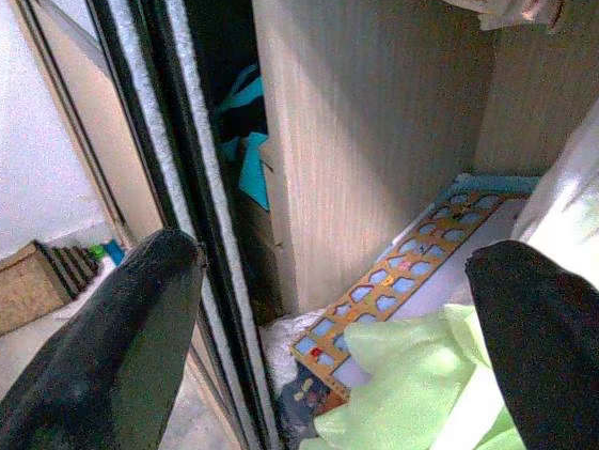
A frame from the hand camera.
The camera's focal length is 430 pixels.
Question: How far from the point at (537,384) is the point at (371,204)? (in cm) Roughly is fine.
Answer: 53 cm

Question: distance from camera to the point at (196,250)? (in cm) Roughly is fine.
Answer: 9 cm

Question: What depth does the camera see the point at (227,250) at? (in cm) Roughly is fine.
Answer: 41 cm

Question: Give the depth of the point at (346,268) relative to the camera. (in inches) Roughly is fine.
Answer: 25 in

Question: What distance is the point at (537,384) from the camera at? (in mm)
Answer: 74 mm

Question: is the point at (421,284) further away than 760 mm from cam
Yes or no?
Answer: No

